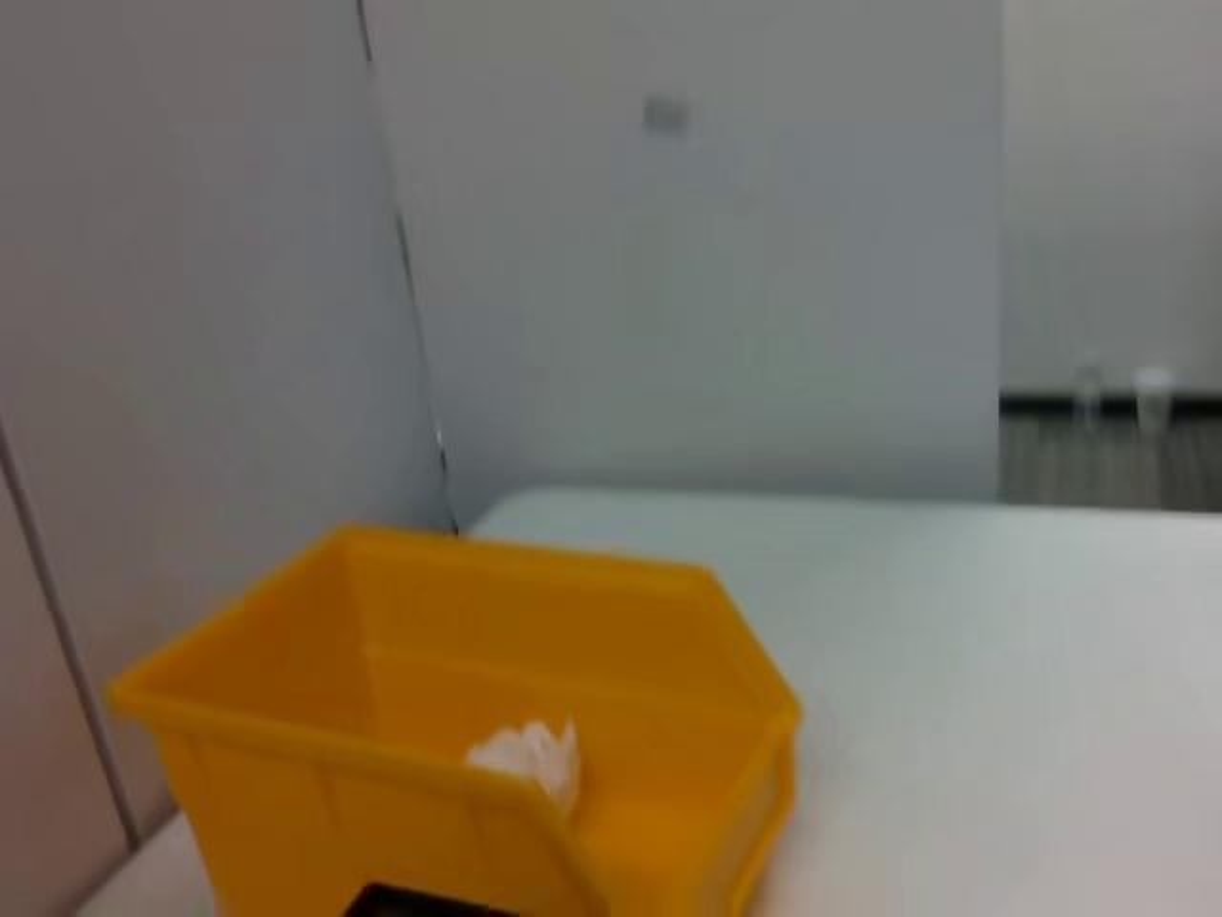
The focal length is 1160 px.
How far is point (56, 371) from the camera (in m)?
0.48
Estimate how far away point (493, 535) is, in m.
0.76
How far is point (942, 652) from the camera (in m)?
0.58
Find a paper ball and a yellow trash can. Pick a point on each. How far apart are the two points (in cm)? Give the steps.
Paper ball: at (533, 755), depth ≈ 48.2 cm
Yellow trash can: at (650, 669), depth ≈ 46.8 cm
Difference across the image ≈ 6.1 cm
Depth difference = 48.2 − 46.8 = 1.4 cm
Straight-line distance = √(difference across the image² + depth difference²) = √(6.1² + 1.4²) = 6.3 cm
